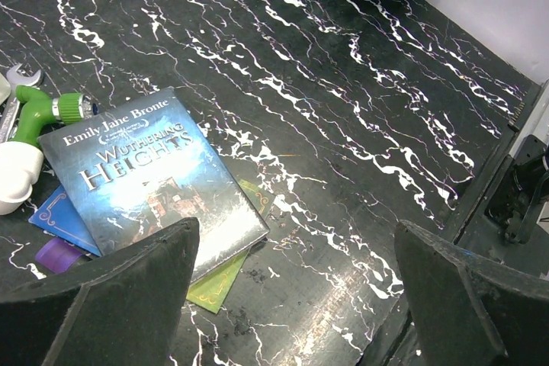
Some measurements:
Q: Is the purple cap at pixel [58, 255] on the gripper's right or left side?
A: The lateral correction needed for the purple cap at pixel [58, 255] is to the left.
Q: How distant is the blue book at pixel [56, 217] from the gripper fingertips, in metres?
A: The distance separating the blue book at pixel [56, 217] from the fingertips is 0.303 metres.
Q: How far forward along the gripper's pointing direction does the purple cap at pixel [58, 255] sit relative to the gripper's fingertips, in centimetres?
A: The along-axis distance from the fingertips to the purple cap at pixel [58, 255] works out to 6.7 centimetres.
